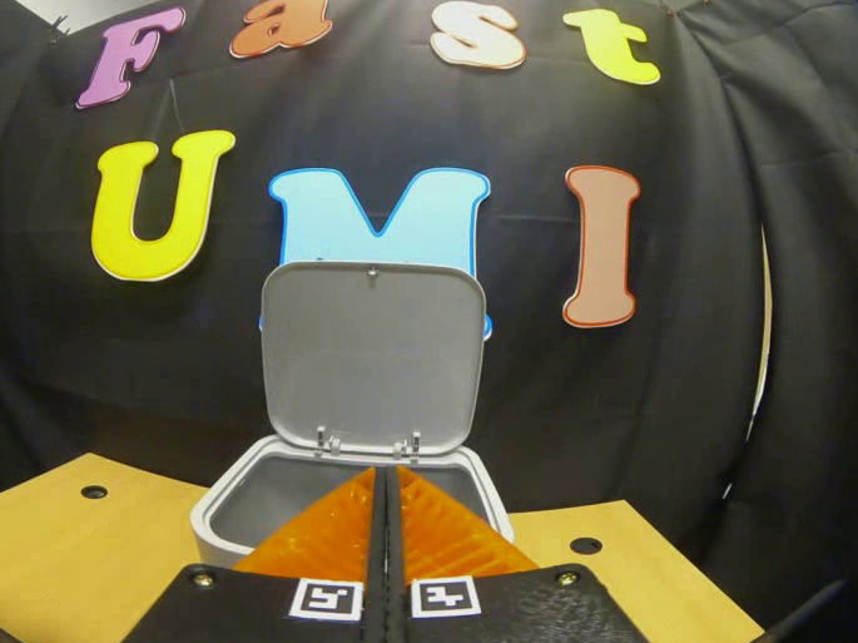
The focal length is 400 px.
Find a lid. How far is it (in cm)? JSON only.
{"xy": [372, 324], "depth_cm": 33.4}
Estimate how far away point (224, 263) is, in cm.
59.7
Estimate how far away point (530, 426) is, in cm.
60.2
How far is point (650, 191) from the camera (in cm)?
56.5
